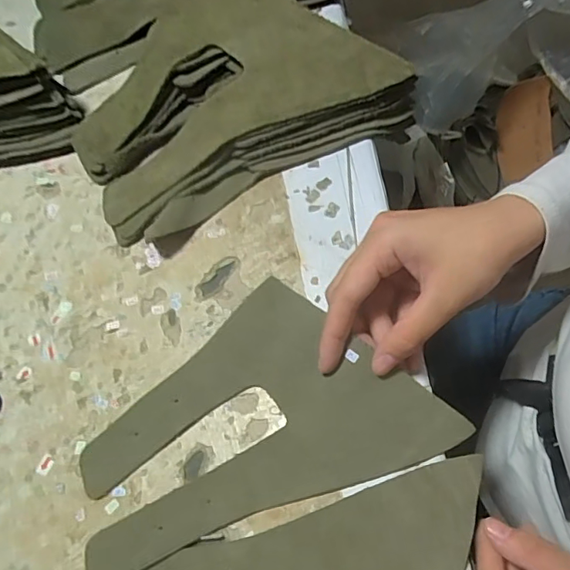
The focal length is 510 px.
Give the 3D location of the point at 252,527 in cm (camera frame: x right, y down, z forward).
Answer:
(-1.7, 13.1, 26.5)

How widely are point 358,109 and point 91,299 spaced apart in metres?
0.207

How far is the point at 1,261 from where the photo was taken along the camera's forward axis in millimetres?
369

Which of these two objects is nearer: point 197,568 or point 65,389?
point 197,568

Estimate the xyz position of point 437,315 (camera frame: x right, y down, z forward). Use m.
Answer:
(0.080, 0.016, 0.252)

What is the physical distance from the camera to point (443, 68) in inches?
23.10

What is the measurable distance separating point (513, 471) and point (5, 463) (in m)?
0.317

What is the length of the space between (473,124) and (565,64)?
140 mm

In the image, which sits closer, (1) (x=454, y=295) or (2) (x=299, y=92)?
(1) (x=454, y=295)

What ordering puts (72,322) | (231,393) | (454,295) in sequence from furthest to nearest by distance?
1. (72,322)
2. (231,393)
3. (454,295)

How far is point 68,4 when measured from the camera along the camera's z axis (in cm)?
44.2

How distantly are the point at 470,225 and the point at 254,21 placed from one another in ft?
0.704

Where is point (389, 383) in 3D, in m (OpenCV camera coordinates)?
(0.059, 0.056, 0.273)

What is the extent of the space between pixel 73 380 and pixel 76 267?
0.074m

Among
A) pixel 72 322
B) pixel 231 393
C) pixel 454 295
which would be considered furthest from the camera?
pixel 72 322

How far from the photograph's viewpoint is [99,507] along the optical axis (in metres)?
0.288

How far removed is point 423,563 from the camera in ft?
0.779

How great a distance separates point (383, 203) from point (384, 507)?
191 mm

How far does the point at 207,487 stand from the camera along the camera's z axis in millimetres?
279

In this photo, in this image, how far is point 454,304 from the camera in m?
0.250

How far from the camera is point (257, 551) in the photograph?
259 millimetres

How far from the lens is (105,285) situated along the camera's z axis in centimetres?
34.9
